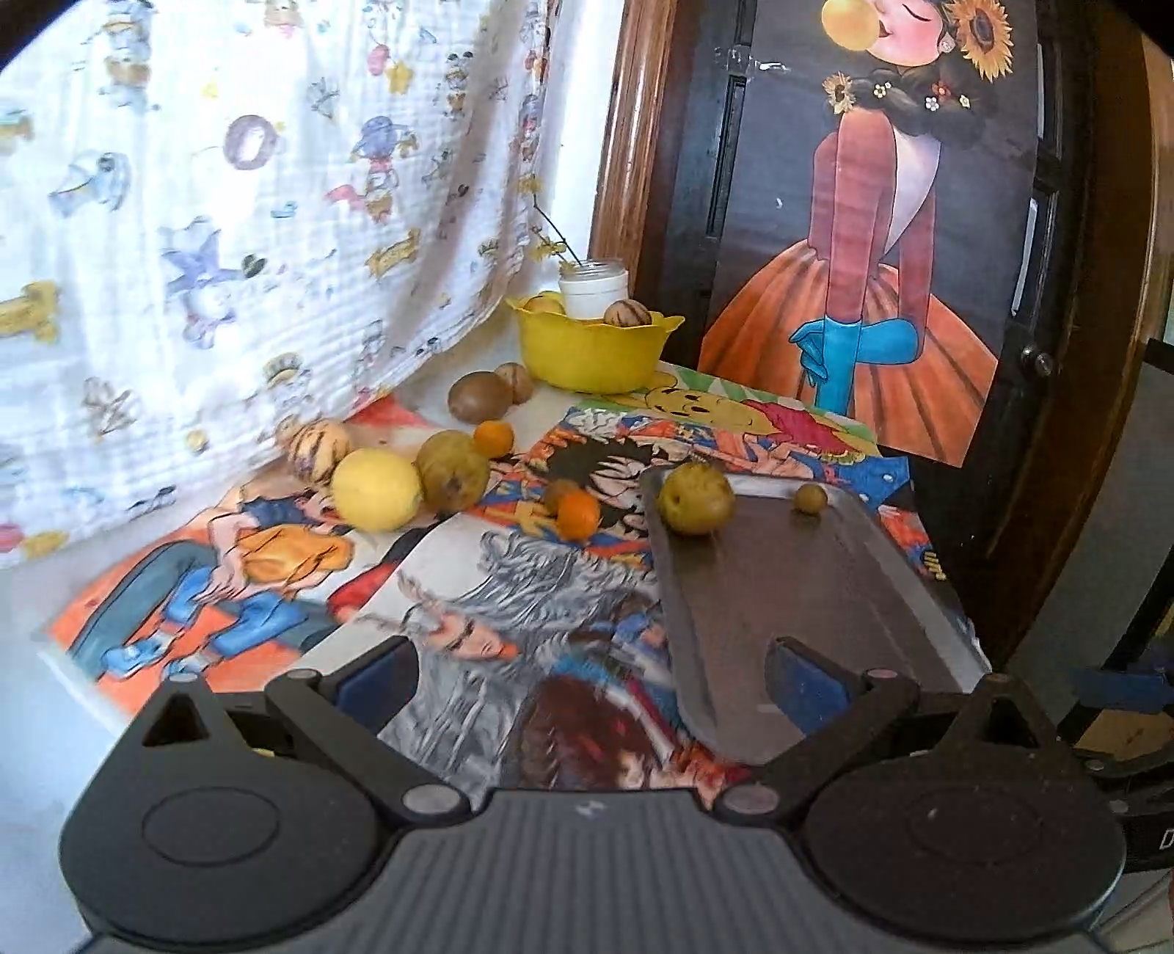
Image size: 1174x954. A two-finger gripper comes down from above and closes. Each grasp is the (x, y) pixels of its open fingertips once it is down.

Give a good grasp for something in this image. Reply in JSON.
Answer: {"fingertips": [[534, 511], [620, 540]]}

